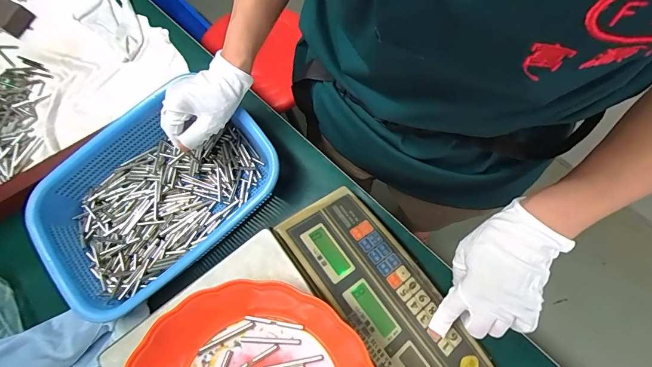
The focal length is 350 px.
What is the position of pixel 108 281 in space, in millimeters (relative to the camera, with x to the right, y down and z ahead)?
(-263, 119, 420)

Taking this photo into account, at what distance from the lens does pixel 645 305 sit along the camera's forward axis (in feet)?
3.85

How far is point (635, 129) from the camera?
27.0cm

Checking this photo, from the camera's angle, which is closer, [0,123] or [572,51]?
[572,51]

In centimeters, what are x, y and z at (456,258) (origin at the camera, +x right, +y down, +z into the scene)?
(13.3, 7.6, 35.4)

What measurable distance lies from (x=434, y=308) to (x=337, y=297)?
0.355 feet

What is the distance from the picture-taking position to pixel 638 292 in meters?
1.19

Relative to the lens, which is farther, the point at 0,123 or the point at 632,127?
the point at 0,123

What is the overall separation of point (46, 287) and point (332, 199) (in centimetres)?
45.1

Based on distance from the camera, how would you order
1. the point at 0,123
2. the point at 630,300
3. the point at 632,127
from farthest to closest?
the point at 630,300
the point at 0,123
the point at 632,127

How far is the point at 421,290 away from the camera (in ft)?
1.23

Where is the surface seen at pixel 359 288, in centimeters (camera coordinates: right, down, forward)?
(3.5, 10.8, 35.9)

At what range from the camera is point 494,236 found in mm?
316

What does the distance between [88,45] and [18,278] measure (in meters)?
0.37

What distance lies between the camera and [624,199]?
0.903 ft

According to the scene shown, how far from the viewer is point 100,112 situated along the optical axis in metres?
0.56

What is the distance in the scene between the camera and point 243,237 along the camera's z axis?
0.47m

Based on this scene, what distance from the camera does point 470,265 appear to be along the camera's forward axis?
1.066 ft

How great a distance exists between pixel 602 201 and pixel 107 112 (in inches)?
25.99

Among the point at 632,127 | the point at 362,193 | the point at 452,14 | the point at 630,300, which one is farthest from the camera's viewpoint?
the point at 630,300

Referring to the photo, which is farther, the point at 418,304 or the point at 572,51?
the point at 418,304

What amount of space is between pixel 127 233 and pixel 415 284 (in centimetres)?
35.8
